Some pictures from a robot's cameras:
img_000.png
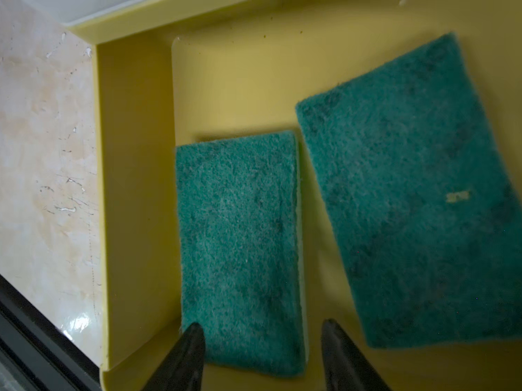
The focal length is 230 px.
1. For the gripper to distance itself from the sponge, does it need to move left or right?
left
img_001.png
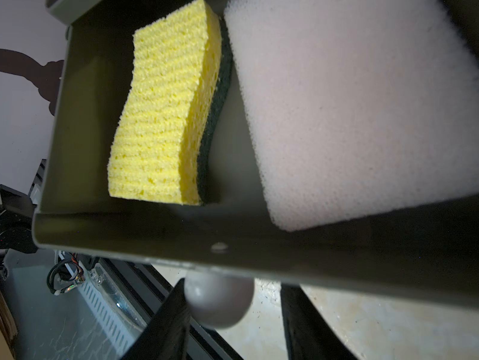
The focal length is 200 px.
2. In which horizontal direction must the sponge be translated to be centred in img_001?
right
